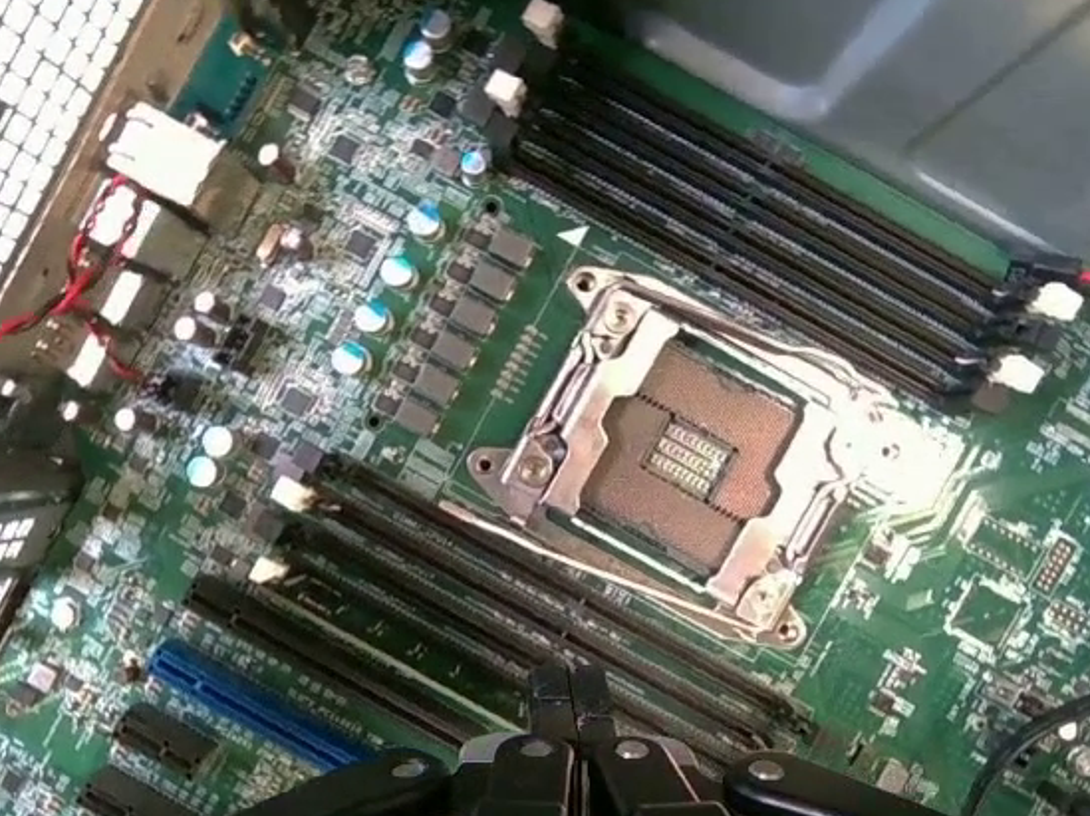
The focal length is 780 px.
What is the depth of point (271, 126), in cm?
21.2
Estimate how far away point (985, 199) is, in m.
0.196
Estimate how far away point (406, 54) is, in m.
0.203
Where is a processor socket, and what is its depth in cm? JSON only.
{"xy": [691, 461], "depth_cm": 21.0}
